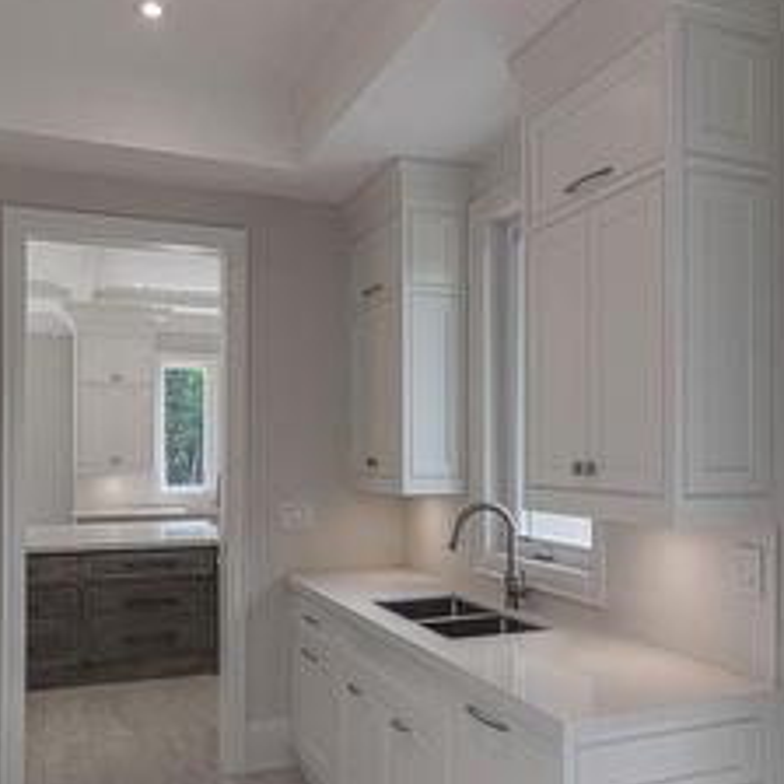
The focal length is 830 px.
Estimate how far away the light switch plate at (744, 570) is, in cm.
216.0
